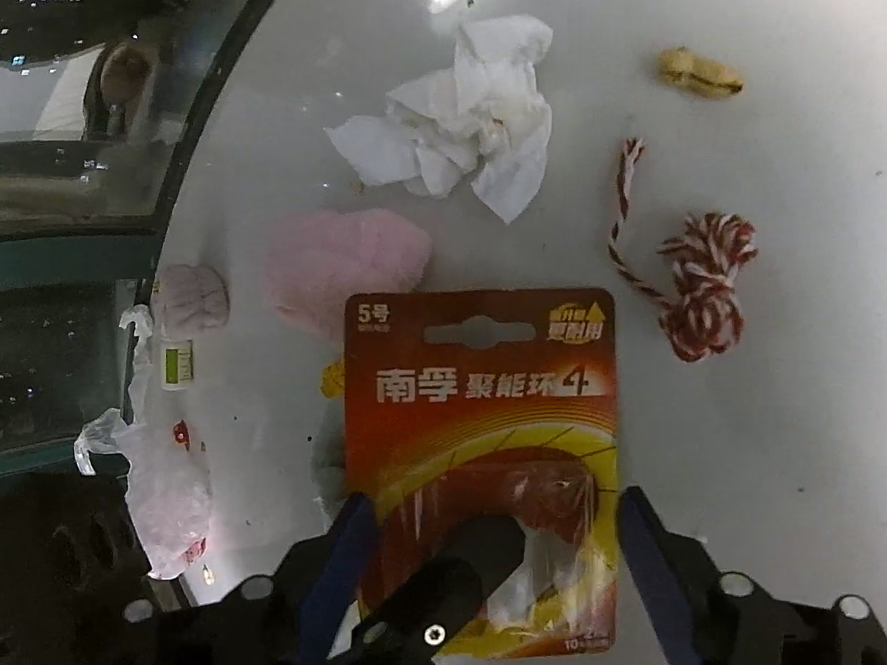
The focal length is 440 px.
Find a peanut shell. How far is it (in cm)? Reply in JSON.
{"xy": [700, 76], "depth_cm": 9.5}
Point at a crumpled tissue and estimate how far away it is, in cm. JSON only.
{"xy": [463, 126], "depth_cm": 12.3}
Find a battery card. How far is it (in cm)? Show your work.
Position in the image: (482, 449)
Edges: (344, 477), (618, 472)
Span in pixels = √((618 − 344)² + (477 − 472)²) = 274 px
True span ≈ 8.2 cm
Depth = focal length × true span ÷ span in pixels = 440 × 8.2 ÷ 274 = 13.2 cm
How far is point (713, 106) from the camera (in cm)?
9.9
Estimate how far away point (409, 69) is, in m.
0.159
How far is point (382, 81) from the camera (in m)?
0.168
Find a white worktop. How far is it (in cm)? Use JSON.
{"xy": [822, 420], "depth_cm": 9.8}
